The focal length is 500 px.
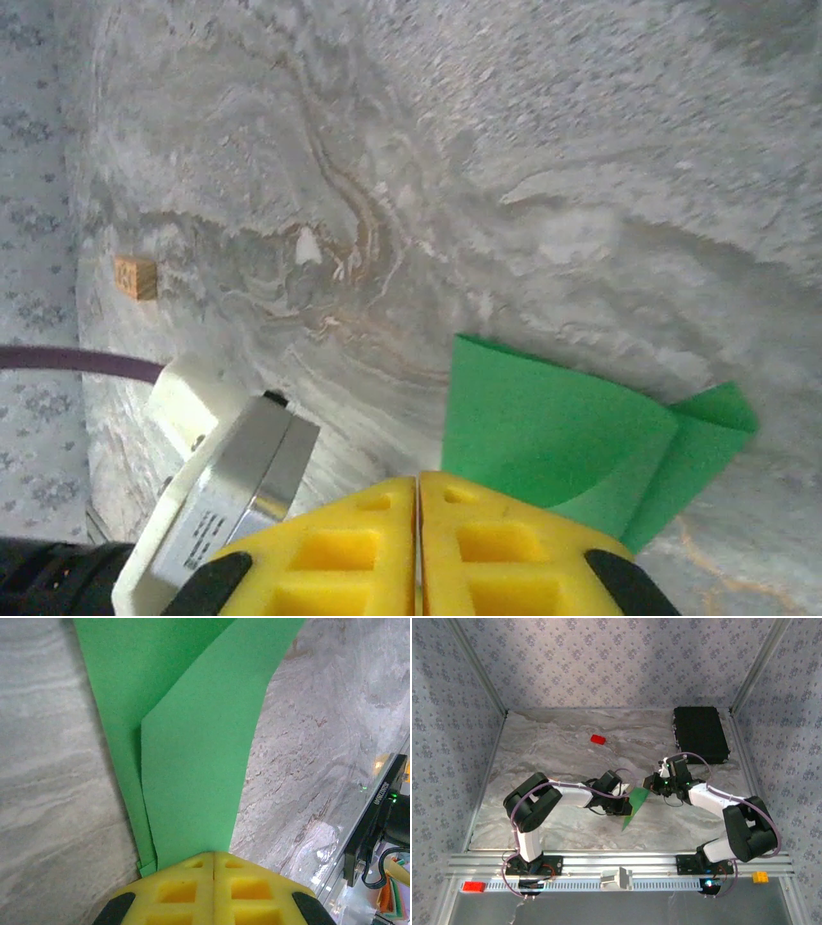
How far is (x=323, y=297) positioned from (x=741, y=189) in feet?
0.538

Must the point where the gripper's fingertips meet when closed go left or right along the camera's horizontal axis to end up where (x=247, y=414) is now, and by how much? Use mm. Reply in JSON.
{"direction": "left", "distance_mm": 48}

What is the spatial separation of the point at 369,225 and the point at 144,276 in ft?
0.870

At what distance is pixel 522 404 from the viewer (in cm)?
15.0

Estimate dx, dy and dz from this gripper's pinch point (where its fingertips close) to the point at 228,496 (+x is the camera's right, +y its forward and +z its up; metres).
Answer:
(-0.046, 0.028, -0.010)

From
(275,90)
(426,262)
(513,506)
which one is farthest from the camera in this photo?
(275,90)

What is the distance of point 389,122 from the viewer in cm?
18.6

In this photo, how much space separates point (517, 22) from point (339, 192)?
9.8 cm

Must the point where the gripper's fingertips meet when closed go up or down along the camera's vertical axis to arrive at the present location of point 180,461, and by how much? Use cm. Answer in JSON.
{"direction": "down", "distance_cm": 8.2}

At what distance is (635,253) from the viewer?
12.5 cm

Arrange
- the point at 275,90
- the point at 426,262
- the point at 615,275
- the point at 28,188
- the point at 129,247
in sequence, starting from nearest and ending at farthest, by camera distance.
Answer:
the point at 615,275 → the point at 426,262 → the point at 275,90 → the point at 129,247 → the point at 28,188

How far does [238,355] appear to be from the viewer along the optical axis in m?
0.292

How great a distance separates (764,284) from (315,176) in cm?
17.5

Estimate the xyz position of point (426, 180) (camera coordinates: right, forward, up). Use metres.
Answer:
(0.005, 0.175, 0.044)

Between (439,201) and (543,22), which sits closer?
(543,22)

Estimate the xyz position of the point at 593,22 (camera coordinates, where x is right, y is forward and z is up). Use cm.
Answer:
(4.6, 12.8, 7.4)

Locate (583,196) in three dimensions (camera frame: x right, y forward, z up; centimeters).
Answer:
(4.5, 13.4, 3.0)

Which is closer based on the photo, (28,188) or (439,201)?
(439,201)

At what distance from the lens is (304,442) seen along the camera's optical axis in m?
0.145

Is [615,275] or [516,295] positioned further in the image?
[516,295]

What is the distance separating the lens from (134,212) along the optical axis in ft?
1.373

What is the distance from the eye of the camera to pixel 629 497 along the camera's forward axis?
0.413 ft

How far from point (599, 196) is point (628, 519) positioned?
0.273ft

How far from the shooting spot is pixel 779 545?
0.353 feet

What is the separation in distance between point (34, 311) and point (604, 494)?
0.713 meters

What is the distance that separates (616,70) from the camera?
0.125 meters

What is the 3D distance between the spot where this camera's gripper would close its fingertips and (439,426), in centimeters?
8.6
